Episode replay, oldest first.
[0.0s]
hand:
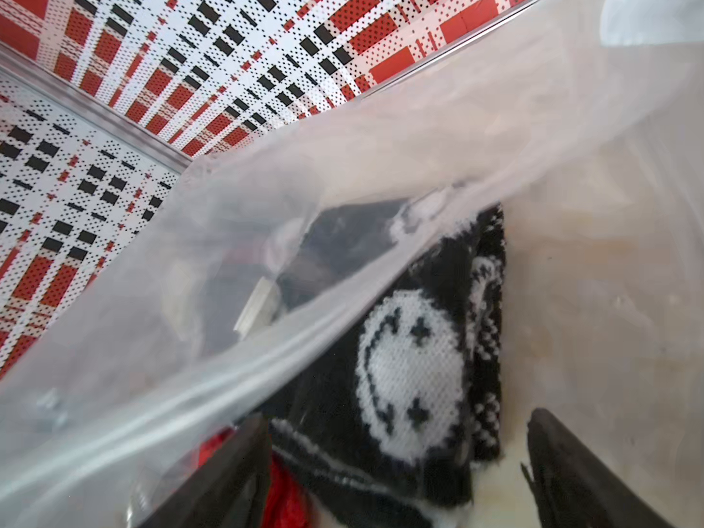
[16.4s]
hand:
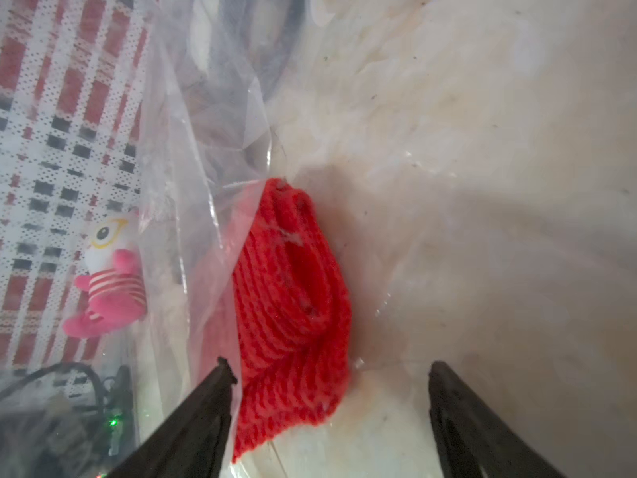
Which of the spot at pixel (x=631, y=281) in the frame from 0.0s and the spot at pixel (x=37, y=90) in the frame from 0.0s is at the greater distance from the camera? the spot at pixel (x=37, y=90) in the frame from 0.0s
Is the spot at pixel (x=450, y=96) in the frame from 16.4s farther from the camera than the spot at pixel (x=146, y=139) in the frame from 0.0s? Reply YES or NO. NO
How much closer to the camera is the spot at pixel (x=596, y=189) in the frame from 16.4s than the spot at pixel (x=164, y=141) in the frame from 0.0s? 65.1 cm
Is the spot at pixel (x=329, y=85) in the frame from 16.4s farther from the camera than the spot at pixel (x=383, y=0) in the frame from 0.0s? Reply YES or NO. NO
